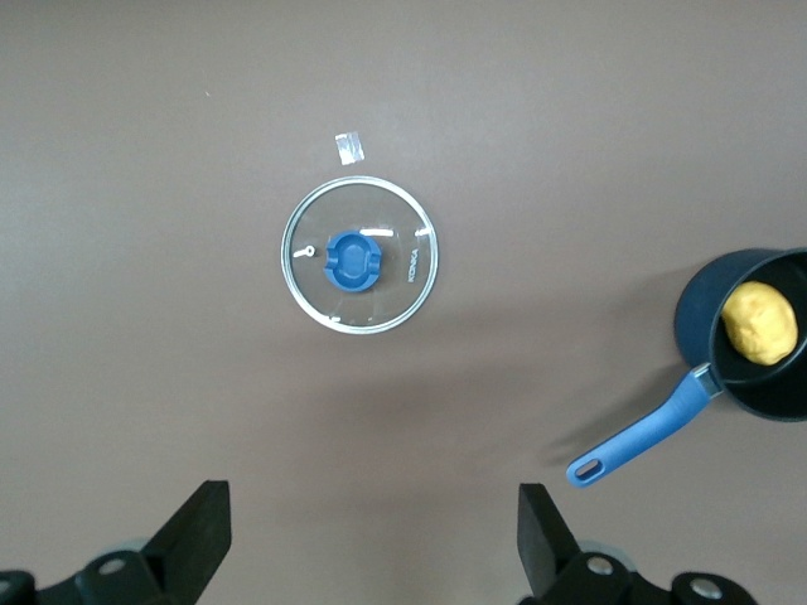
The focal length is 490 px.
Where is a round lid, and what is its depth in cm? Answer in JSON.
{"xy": [359, 240], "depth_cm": 48.5}
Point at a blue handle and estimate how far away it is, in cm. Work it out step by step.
Pixel: (699, 387)
Edges: (575, 484), (713, 378)
Span in pixels = √((713 - 575)² + (484 - 378)²) = 174 px
True span ≈ 17.0 cm
Depth = focal length · true span / span in pixels = 490 · 17.0 / 174 = 47.9 cm
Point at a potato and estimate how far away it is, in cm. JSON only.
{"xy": [758, 315], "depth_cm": 49.4}
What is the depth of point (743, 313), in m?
0.500
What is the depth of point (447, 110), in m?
0.509
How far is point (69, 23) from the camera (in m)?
0.505
